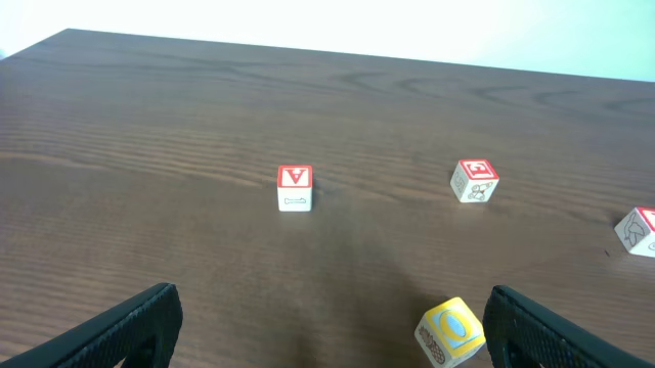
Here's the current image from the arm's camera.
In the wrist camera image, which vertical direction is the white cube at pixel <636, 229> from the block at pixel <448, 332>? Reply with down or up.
up
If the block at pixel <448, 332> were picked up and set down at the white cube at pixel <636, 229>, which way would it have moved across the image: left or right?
right
